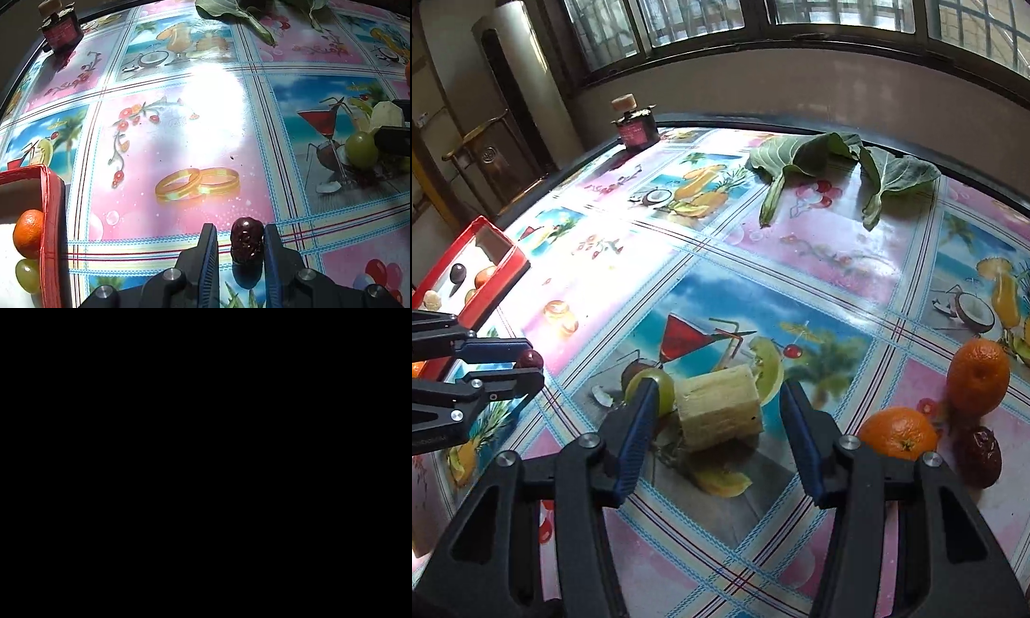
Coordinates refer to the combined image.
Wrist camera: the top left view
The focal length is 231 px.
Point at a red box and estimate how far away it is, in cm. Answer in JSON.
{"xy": [53, 217], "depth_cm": 11.2}
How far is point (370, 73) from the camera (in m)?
0.205
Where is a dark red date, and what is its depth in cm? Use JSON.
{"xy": [246, 242], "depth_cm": 11.3}
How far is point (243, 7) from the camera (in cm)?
25.0
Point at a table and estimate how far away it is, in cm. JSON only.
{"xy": [205, 112], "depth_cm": 17.1}
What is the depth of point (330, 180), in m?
0.145
